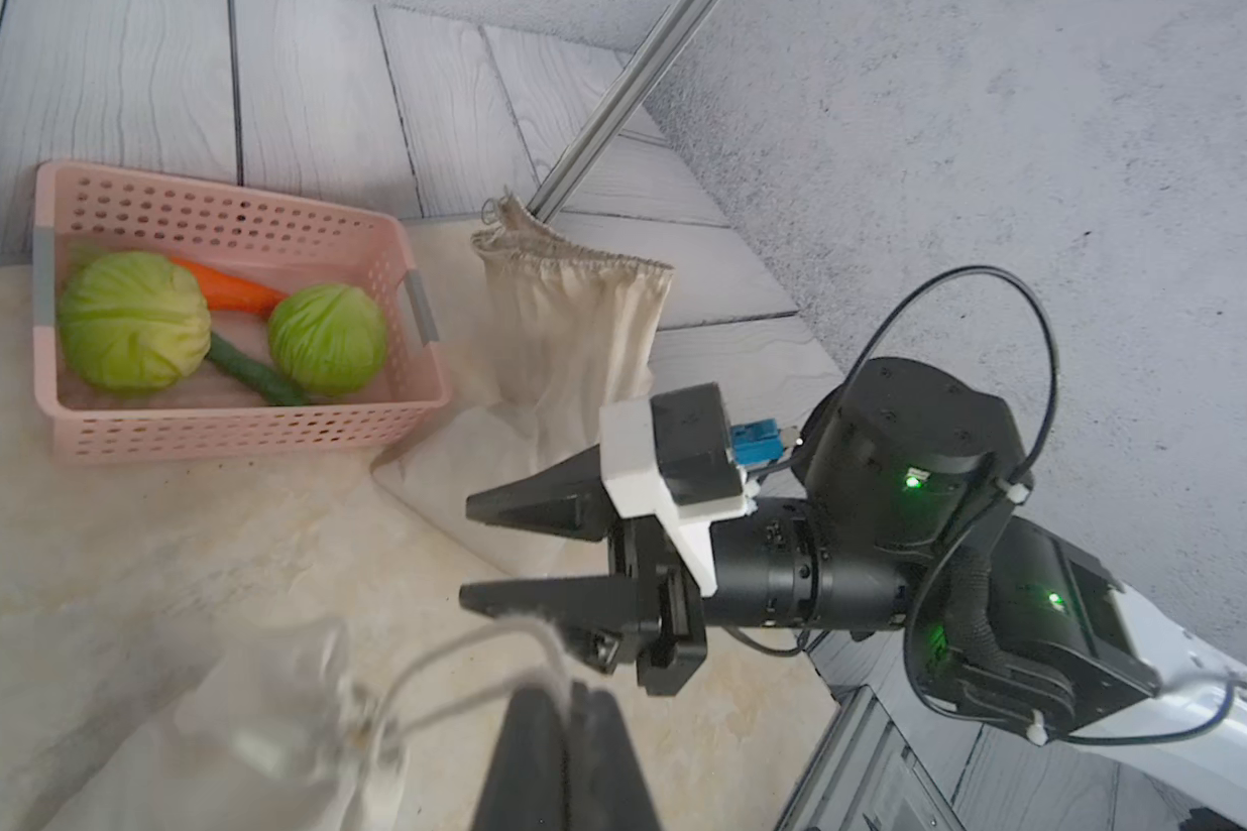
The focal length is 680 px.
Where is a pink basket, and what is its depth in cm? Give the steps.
Position in the image: (230, 430)
Opposite edges: (241, 186), (241, 456)
Apparent size = 456 - 186 = 270 px
Real size ~ 21.2 cm
Depth = focal length * real size / apparent size = 680 * 21.2 / 270 = 53.4 cm
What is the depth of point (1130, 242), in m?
0.606
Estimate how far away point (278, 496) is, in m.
0.534
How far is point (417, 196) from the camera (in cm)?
80.2
